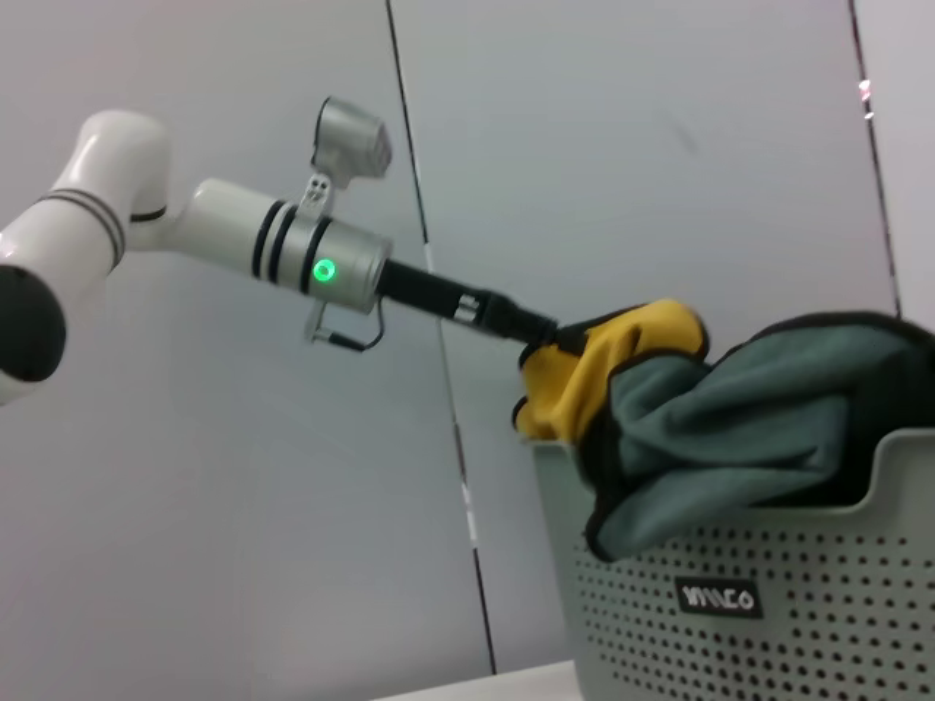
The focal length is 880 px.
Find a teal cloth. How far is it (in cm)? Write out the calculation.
Position in the image: (741, 431)
Edge pixels: (587, 475), (880, 365)
Size in the image = sqrt((880 - 587)^2 + (475 - 365)^2) = 313 px
Real size ≈ 17.7 cm
Depth = focal length * real size / size in the image = 880 * 17.7 / 313 = 49.8 cm
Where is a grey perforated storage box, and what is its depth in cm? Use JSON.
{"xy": [839, 580], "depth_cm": 44.2}
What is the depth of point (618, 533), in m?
0.481
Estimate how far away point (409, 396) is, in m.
0.748
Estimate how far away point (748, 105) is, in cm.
76.0
